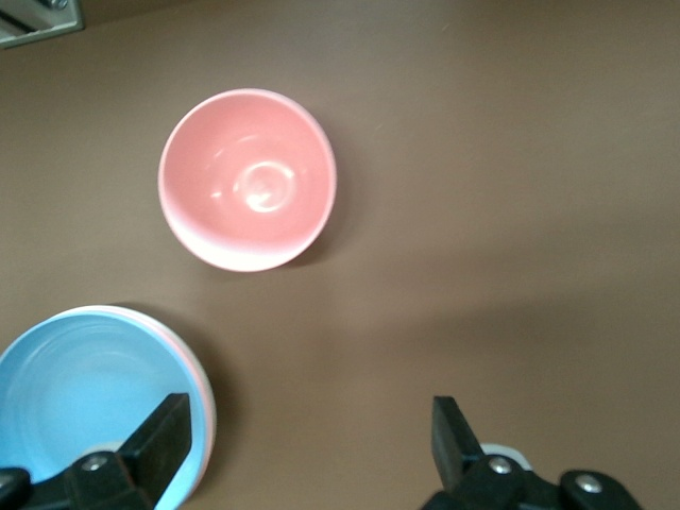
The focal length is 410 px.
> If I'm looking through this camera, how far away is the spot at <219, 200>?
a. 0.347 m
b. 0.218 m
a
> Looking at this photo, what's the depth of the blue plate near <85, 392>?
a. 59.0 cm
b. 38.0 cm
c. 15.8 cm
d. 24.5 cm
b
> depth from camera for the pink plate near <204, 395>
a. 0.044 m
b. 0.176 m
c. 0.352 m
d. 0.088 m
c
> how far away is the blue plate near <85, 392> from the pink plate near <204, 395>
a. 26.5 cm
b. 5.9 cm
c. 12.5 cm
c
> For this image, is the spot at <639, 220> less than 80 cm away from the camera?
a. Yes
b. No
a
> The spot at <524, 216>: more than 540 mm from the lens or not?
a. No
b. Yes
a
